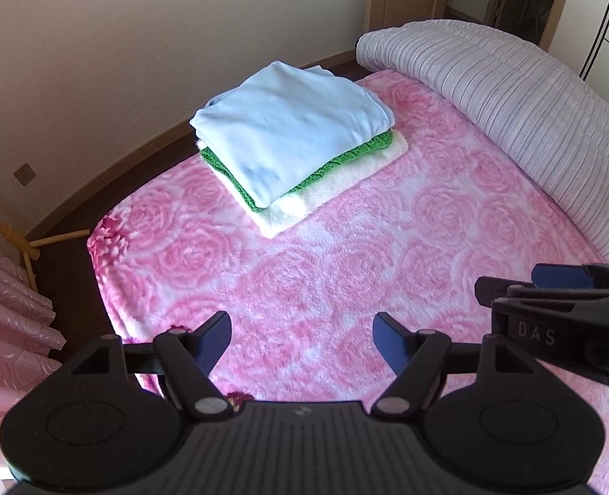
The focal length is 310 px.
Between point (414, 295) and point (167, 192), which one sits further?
point (167, 192)

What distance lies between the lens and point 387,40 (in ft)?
2.233

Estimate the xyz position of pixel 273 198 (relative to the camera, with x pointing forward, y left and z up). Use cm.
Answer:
(42.1, 4.2, 6.7)

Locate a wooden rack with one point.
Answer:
(31, 246)

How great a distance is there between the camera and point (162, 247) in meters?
0.444

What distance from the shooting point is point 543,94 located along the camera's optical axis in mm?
498

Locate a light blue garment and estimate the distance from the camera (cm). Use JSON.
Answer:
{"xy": [291, 126], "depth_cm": 43.7}

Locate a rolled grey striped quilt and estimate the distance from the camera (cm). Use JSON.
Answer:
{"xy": [516, 121], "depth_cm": 51.7}

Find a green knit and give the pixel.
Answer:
[304,180]

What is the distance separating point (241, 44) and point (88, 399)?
5.064 feet

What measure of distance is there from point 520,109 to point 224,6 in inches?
46.98

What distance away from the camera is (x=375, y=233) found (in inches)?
18.68

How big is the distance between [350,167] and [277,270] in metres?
0.213

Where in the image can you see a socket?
[24, 173]

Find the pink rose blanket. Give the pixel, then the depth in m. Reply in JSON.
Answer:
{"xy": [329, 267], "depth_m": 0.443}

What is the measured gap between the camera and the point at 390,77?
2.217 feet

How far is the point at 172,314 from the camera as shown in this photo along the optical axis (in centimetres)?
40.0

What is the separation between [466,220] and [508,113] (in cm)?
29.3

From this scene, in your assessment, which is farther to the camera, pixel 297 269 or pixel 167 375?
pixel 297 269

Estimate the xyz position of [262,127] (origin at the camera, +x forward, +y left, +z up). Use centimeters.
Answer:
(43.4, 6.2, 17.8)

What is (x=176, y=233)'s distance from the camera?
0.455 meters

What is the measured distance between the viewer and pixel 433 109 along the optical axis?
2.010ft

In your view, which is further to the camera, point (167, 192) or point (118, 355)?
point (167, 192)
